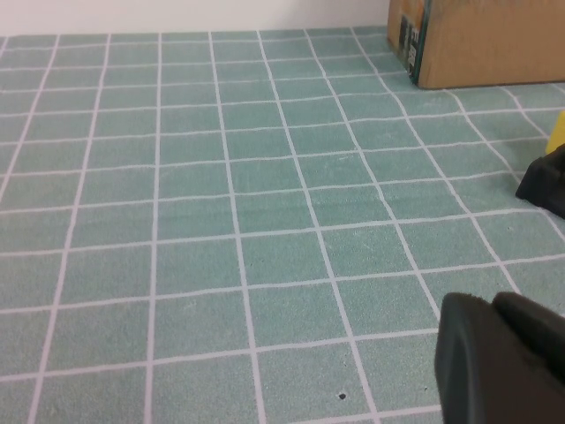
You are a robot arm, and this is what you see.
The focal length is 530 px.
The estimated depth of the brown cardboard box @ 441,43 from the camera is 44.1 cm.
